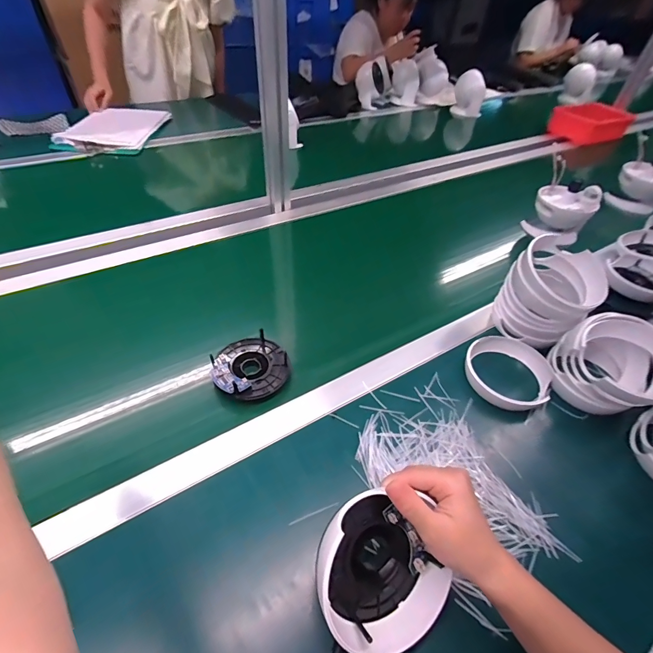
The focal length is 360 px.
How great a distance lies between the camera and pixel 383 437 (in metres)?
0.43

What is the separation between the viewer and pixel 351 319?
1.03m

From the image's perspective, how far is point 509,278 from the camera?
0.51 m

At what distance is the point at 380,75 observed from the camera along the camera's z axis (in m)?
1.38

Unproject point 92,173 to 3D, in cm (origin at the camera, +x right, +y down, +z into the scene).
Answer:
(-79.0, -51.1, 123.7)

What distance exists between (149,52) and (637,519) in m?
1.69

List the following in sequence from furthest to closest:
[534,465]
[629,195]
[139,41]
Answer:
1. [139,41]
2. [629,195]
3. [534,465]

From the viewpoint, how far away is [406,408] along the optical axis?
0.46m

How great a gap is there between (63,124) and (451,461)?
1345mm

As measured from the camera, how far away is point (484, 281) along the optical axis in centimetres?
74.1

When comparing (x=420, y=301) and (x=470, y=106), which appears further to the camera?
(x=470, y=106)

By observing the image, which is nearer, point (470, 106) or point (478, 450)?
point (478, 450)

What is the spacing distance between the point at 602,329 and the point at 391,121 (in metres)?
1.32

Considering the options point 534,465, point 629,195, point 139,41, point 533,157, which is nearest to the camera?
point 534,465

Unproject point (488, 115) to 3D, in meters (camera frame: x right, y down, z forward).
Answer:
(0.989, -1.270, 2.198)

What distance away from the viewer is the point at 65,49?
5.826 feet

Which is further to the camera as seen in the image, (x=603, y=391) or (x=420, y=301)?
(x=420, y=301)

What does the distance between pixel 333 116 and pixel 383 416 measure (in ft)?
4.05

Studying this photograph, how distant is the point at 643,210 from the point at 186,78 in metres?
1.49

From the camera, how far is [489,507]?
37.6cm

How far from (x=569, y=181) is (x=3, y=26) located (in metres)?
2.71

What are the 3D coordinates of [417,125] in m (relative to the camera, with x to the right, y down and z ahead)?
(0.390, -0.841, 1.534)

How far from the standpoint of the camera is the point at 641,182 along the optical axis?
89.4 centimetres
